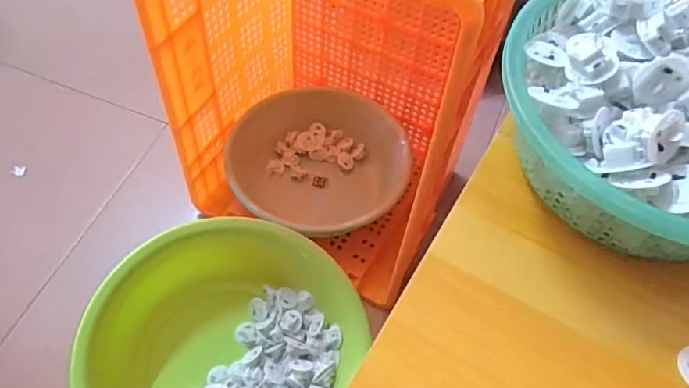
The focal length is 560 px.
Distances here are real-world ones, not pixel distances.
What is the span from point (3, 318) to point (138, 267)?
38.3 cm

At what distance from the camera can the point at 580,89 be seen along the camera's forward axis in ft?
1.21

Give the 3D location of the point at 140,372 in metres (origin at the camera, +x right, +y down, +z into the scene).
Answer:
(-0.264, 0.231, 0.716)

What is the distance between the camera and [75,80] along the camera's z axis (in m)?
1.47

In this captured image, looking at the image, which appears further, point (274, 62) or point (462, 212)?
point (274, 62)

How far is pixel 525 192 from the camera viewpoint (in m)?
0.43

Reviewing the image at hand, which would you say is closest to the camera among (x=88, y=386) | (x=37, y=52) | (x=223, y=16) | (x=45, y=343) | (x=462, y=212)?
(x=462, y=212)

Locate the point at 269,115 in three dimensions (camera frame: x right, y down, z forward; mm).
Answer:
(-131, -137, 974)

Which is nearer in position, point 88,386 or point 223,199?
point 88,386

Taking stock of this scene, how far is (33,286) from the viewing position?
0.92 meters

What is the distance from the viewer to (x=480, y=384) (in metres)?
0.36

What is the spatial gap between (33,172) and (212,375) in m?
0.56

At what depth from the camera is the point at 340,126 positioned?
1.02 metres

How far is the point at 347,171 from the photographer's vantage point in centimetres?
100.6

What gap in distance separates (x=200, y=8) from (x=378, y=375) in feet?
1.86

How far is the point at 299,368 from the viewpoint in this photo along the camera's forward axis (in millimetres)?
753

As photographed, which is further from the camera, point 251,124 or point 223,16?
point 251,124

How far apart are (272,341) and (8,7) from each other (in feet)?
3.65

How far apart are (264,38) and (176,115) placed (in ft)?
0.73

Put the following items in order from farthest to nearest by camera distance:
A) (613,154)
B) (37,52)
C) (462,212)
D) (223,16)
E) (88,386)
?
(37,52), (223,16), (88,386), (462,212), (613,154)

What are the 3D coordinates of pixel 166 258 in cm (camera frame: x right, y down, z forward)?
(-22.9, 8.3, 71.1)

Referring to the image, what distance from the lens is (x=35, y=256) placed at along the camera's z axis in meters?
0.94

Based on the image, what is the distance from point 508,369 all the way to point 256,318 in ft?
1.59
